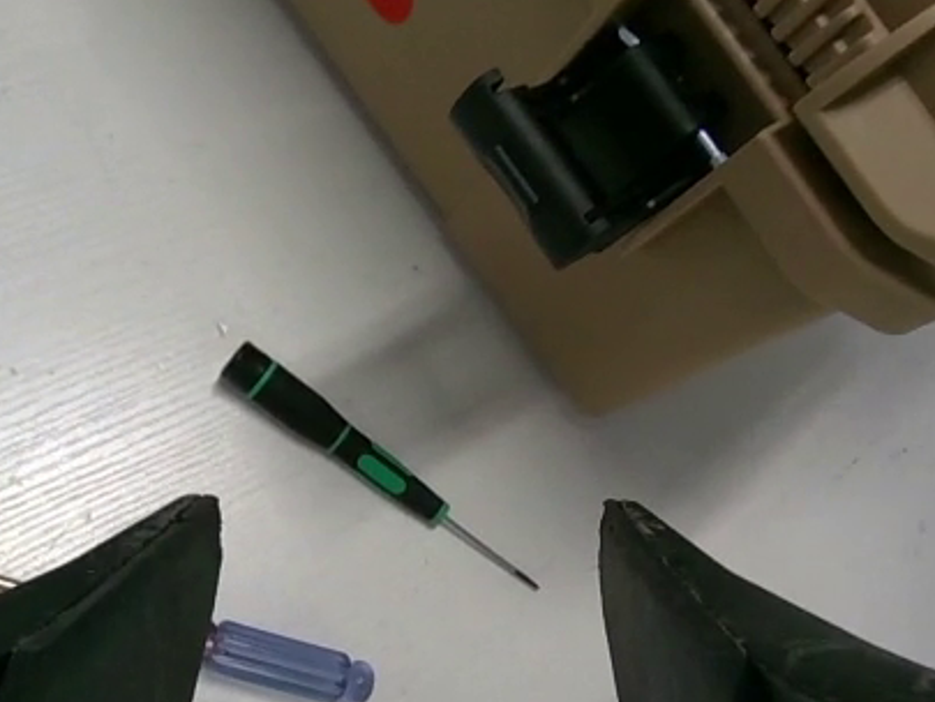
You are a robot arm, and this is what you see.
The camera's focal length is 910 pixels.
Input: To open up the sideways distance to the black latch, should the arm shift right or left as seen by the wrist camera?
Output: left
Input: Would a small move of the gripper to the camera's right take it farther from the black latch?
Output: no
